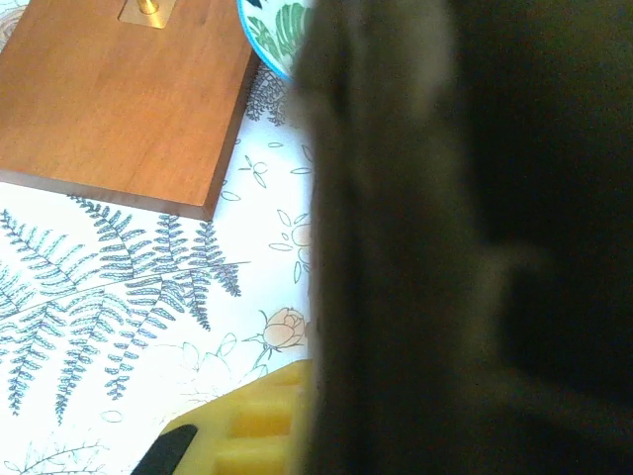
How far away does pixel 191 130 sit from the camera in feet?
0.586

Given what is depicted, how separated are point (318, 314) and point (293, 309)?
0.038 ft

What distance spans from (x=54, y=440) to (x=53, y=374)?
0.025 m

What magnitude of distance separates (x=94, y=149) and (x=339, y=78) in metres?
0.115

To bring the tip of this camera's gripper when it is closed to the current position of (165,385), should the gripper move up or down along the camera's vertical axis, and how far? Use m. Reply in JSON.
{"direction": "down", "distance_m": 0.027}

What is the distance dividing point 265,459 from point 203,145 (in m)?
0.147

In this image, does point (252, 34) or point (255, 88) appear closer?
point (252, 34)

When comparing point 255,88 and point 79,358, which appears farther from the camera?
point 255,88

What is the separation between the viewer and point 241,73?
0.625 ft

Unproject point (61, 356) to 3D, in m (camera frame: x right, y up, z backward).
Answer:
(-0.110, -0.050, -0.162)

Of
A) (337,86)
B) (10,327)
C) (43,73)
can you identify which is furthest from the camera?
(43,73)

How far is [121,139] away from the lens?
176mm

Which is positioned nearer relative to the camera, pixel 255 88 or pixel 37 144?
pixel 37 144

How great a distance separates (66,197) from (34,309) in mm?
54

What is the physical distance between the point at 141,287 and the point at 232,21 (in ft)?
0.469

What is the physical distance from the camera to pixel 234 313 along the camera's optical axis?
17.1cm

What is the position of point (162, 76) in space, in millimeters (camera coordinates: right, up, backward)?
(-77, 79, -187)

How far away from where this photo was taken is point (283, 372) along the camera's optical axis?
8.3 cm

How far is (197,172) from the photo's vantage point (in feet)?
0.564

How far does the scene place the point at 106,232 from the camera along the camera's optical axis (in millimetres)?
180

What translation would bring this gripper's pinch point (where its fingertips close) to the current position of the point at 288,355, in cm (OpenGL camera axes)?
(-1.5, -1.6, -7.2)

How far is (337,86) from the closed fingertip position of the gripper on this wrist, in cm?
10.3

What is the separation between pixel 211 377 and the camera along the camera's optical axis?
162mm

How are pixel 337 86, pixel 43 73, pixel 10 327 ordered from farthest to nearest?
1. pixel 43 73
2. pixel 10 327
3. pixel 337 86

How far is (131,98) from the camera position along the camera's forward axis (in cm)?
18.3

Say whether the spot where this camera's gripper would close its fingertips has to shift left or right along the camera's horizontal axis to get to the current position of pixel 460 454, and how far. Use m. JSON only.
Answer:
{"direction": "right", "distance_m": 0.019}

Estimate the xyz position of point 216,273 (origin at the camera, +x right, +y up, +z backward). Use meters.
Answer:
(-0.047, -0.016, -0.176)
